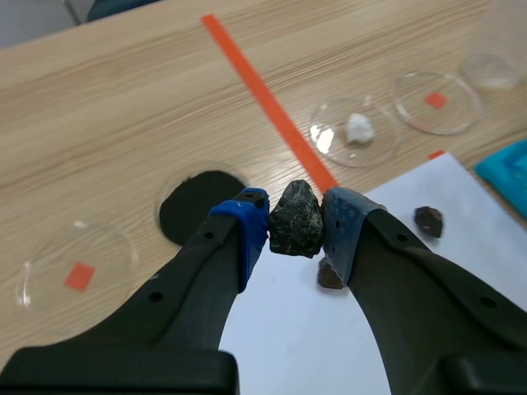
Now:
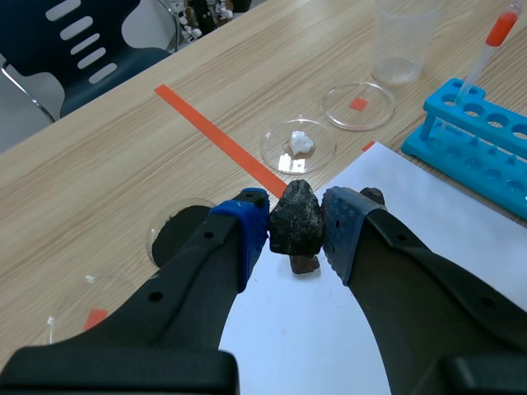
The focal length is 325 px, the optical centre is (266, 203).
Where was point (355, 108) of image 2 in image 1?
[430, 104]
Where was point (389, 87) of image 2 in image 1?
[476, 89]
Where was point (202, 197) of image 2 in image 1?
[230, 163]
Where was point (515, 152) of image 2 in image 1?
out of view
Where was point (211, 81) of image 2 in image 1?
[268, 25]
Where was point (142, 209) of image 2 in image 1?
[158, 158]
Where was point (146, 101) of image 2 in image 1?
[189, 29]
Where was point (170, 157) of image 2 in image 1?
[202, 104]
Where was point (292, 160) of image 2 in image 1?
[344, 147]
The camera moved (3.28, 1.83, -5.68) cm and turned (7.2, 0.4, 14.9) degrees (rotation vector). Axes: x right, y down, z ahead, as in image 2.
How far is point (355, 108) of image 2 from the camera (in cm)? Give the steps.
Match in image 1: (430, 104)
Lens distortion: small
Corrected for the turn = (430, 104) rotated by (-7.2, -0.4, -14.9) degrees = (397, 110)
Parallax in x = 397 − 355 = 42 px
Pixels from centre = 397 − 266 = 131 px
Depth = (focal length × move right − pixels from centre × move ahead) / parallax = (325 × 3.28 − 131 × (-5.68)) / 42 = (1066 − (-744.08)) / 42 = 1810.08 / 42 = 43.1 cm
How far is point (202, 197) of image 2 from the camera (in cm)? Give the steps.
Match in image 1: (230, 163)
Lens distortion: small
Corrected for the turn = (230, 163) rotated by (-7.2, -0.4, -14.9) degrees = (224, 214)
Parallax in x = 224 − 202 = 22 px
Pixels from centre = 224 − 266 = -42 px
Depth = (focal length × move right − pixels from centre × move ahead) / parallax = (325 × 3.28 − (-42) × (-5.68)) / 22 = (1066 − 238.56) / 22 = 827.44 / 22 = 37.6 cm
